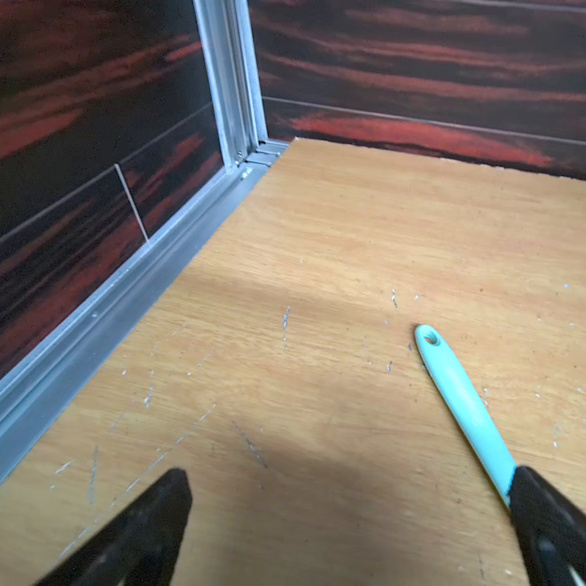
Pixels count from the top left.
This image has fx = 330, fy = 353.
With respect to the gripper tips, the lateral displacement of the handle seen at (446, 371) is 6.4 centimetres to the right.
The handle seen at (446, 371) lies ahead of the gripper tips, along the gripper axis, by 10.0 centimetres.
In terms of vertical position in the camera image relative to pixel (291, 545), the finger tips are further up.
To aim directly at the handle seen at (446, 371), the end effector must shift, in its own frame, down.
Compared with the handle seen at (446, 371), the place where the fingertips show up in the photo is lower.
